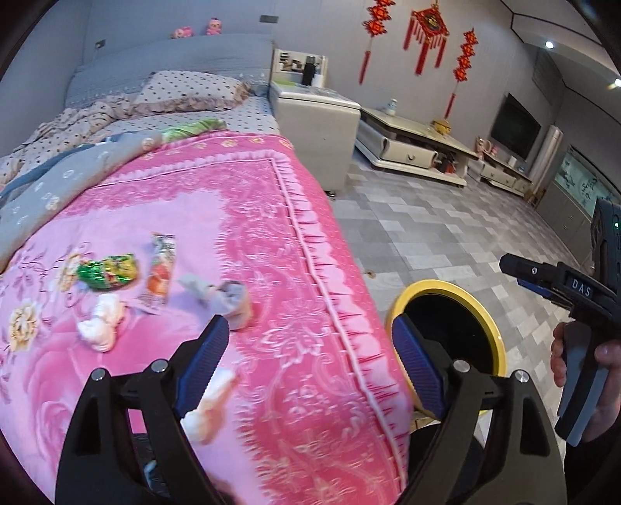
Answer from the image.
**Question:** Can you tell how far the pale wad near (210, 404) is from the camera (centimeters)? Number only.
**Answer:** 17.3

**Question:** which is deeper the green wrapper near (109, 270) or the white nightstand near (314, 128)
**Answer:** white nightstand

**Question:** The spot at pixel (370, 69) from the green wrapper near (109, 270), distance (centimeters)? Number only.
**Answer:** 259.1

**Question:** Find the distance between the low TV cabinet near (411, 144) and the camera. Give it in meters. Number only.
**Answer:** 1.860

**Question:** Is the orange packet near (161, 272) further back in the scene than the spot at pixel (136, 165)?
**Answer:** no

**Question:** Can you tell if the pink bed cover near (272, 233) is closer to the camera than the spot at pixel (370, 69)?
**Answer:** yes

